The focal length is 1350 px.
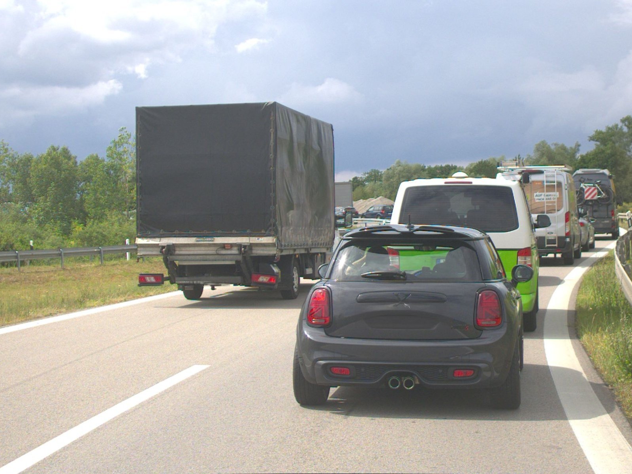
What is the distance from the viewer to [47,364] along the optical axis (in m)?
13.8

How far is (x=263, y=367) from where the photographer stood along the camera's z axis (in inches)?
528

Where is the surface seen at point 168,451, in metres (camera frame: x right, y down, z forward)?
(-0.94, 1.36, 8.64)

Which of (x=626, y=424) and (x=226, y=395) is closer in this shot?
(x=626, y=424)

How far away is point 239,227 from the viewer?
827 inches

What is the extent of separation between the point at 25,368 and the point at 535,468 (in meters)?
6.81

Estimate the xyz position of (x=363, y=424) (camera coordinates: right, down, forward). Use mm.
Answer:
(347, 1346, 9783)

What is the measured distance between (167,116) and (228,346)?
22.4 ft

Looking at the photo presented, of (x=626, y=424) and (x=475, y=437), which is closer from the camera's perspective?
(x=475, y=437)

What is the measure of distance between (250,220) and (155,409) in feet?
34.9

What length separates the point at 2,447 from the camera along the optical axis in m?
8.85

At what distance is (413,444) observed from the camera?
8967 millimetres

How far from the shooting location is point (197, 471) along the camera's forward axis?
7.99 meters

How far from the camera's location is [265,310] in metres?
20.8

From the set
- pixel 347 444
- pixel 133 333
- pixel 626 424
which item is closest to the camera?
pixel 347 444

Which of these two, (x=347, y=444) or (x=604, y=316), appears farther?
(x=604, y=316)

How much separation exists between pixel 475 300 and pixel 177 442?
242cm

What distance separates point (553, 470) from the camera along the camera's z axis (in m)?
8.02

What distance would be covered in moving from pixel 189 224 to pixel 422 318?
11.5 metres

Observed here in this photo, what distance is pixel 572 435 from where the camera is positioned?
30.8 feet

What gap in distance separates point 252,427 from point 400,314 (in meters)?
1.37

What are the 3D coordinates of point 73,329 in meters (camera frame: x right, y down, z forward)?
(-3.20, 1.21, 17.91)

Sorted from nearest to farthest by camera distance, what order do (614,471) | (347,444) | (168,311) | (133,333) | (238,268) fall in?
(614,471), (347,444), (133,333), (168,311), (238,268)
